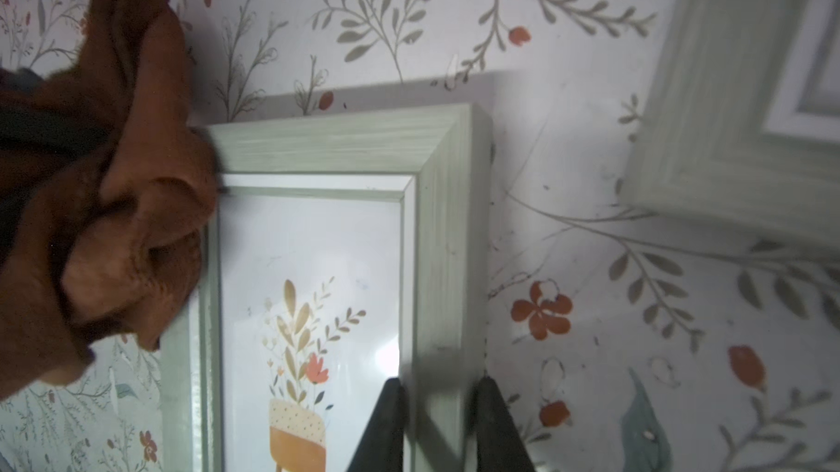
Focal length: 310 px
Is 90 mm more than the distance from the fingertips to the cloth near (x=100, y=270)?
no
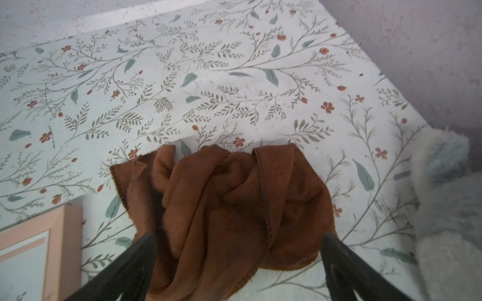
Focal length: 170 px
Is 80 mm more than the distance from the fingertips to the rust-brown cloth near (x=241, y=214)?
yes
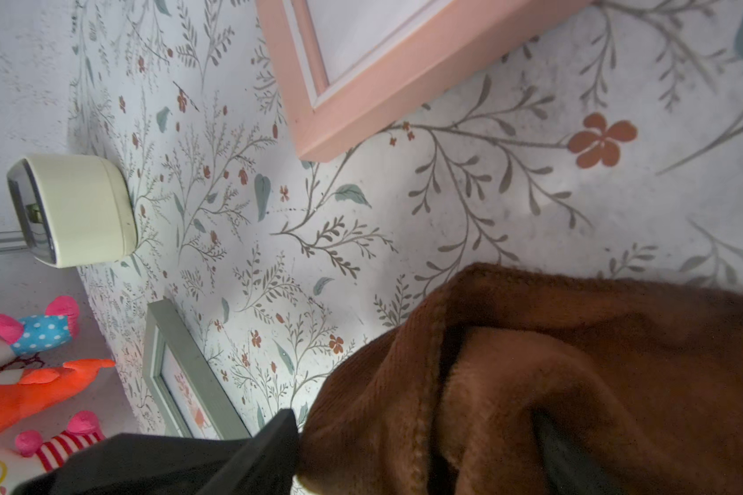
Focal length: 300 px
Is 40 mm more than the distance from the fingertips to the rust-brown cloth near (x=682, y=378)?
no
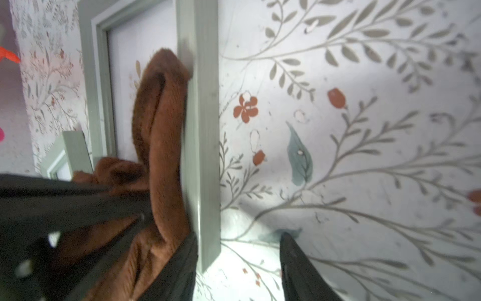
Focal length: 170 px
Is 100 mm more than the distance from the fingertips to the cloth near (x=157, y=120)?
yes
